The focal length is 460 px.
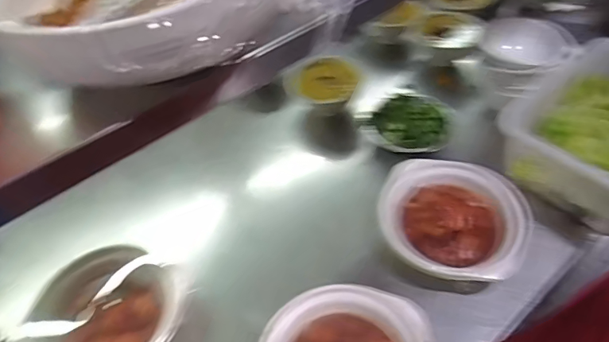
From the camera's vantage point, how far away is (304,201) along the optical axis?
975 mm

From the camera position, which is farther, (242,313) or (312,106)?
(312,106)

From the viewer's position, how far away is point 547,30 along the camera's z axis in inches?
41.88

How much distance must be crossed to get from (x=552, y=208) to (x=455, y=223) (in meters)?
0.21

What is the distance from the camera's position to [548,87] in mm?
968

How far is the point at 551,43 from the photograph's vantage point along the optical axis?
1.06 metres

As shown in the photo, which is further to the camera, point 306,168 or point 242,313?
point 306,168

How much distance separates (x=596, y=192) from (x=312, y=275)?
52.7 cm

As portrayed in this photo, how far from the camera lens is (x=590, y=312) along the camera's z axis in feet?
1.08

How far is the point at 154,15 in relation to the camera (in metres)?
0.29

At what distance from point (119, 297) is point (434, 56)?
93.2 centimetres

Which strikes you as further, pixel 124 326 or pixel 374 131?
pixel 374 131

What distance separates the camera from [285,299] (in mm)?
817

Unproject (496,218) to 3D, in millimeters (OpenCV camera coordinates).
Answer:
(357, 88, 855)

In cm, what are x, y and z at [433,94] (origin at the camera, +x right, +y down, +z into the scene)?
(30.6, -18.2, 109.0)

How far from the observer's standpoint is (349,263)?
86.9 centimetres

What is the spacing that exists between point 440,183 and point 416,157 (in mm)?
78

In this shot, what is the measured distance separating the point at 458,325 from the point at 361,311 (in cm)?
16.1

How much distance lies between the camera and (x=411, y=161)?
91.7 cm

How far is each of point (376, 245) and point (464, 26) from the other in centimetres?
69.7

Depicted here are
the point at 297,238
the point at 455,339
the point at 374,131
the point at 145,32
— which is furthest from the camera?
the point at 374,131

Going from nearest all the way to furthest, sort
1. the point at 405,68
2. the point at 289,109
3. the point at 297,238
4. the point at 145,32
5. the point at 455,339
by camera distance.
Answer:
the point at 145,32 → the point at 455,339 → the point at 297,238 → the point at 289,109 → the point at 405,68

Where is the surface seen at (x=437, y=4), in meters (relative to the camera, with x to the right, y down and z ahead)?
(0.371, -0.464, 1.283)
